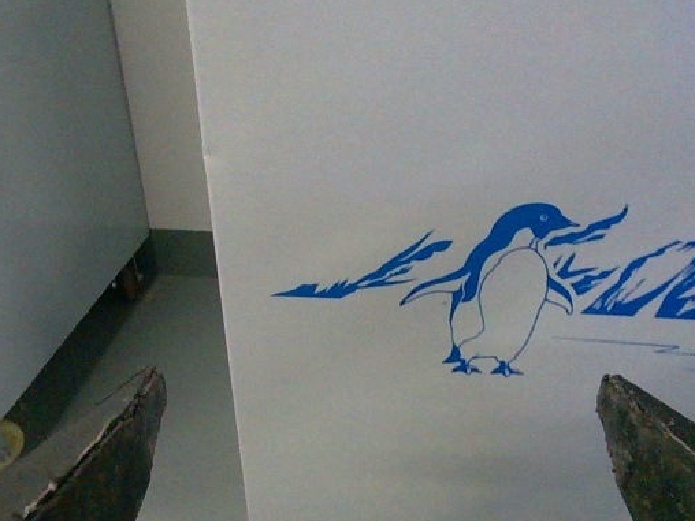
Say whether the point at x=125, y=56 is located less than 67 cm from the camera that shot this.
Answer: No
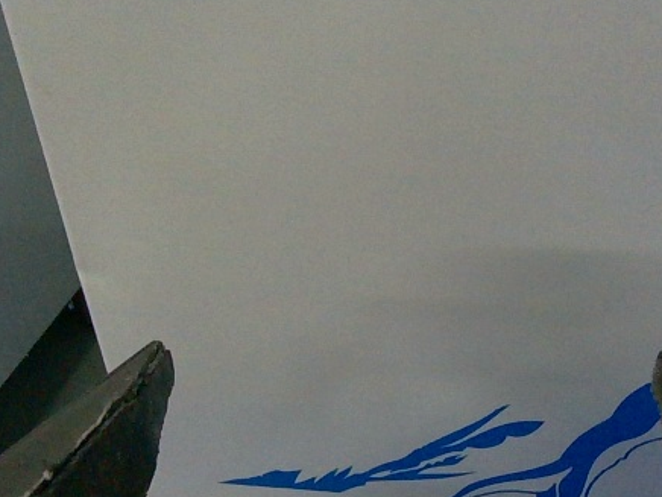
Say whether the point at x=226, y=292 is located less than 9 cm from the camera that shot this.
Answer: No
